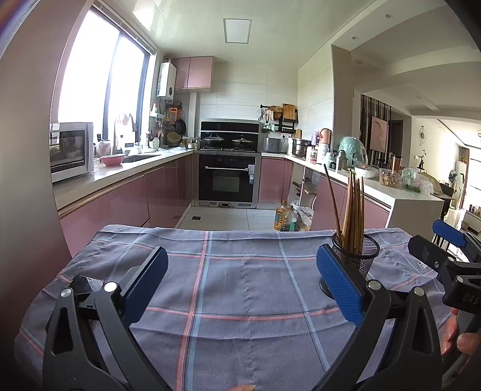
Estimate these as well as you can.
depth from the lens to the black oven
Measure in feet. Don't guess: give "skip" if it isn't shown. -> 7.8 feet
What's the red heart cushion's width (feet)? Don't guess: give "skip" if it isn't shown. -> skip
